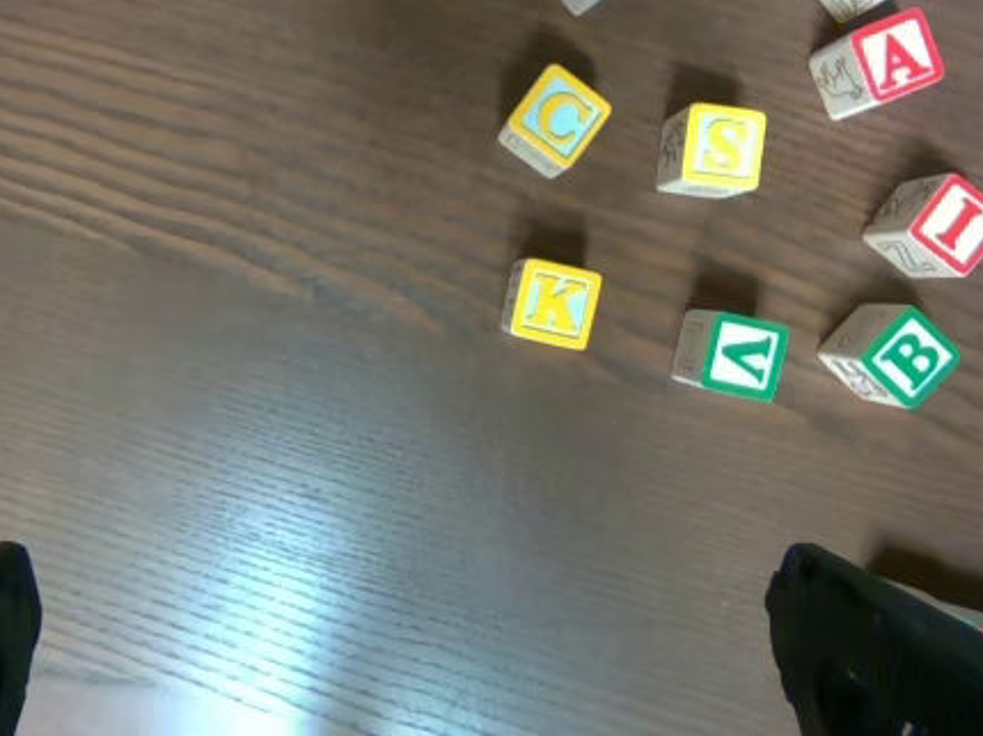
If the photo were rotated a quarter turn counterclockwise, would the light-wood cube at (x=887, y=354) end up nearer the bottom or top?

top

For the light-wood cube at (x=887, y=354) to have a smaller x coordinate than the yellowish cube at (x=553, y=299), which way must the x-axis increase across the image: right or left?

left

